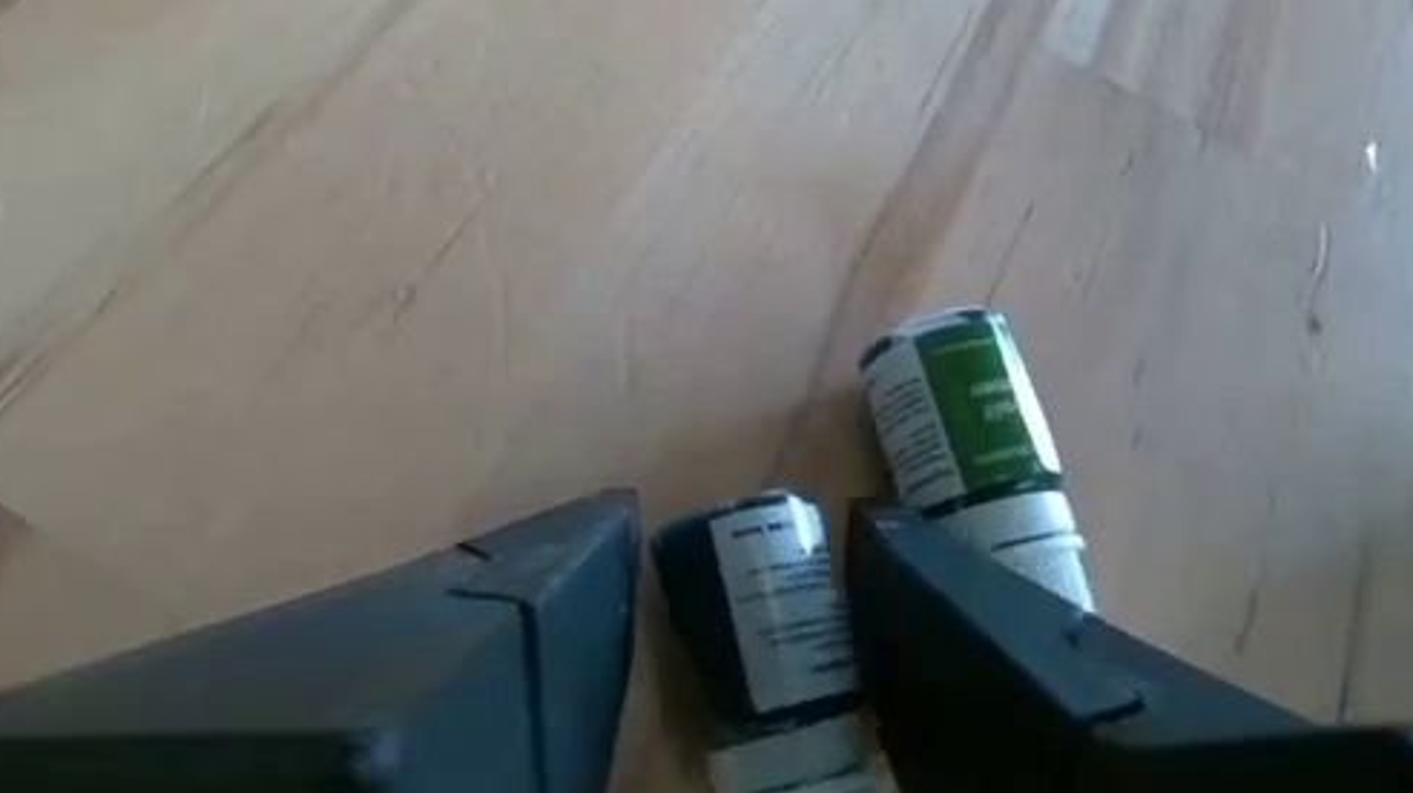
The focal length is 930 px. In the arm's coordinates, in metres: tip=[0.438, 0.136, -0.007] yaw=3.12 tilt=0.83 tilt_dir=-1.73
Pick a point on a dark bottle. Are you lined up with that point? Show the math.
Dark bottle: pixel (768, 607)
Going straight down, the gripper lands at: (755, 528)
Offset right in the image ≈ -0.003 m
Offset up in the image ≈ -0.012 m
Image right, in the arm's axes = (cos(yaw), sin(yaw)) = (cos(3.12), sin(3.12)) = (-1.000, 0.022)
Image up, in the arm's axes = (-sin(yaw), cos(yaw)) = (-0.022, -1.000)
Move = offset right · image right + offset up · image up = -0.003 · (-1.000, 0.022) + (-0.012) · (-0.022, -1.000) = (0.003, 0.012) m
New position = tip + move = (0.438, 0.136) + (0.003, 0.012) = (0.441, 0.148) m
Distance to move = √(0.003² + 0.012²) = 0.012 m
Lined up (within 0.02 m)? 0.012 < 0.02, so yes
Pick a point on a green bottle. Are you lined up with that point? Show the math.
Green bottle: pixel (980, 429)
Going straight down, the gripper lands at: (755, 528)
Offset right in the image ≈ 0.021 m
Offset up in the image ≈ 0.006 m
Image right, in the arm's axes = (cos(yaw), sin(yaw)) = (cos(3.12), sin(3.12)) = (-1.000, 0.022)
Image up, in the arm's axes = (-sin(yaw), cos(yaw)) = (-0.022, -1.000)
Move = offset right · image right + offset up · image up = 0.021 · (-1.000, 0.022) + 0.006 · (-0.022, -1.000) = (-0.021, -0.006) m
New position = tip + move = (0.438, 0.136) + (-0.021, -0.006) = (0.417, 0.130) m
Distance to move = √((-0.021)² + (-0.006)²) = 0.022 m
Lined up (within 0.02 m)? 0.022 ≥ 0.02, so no
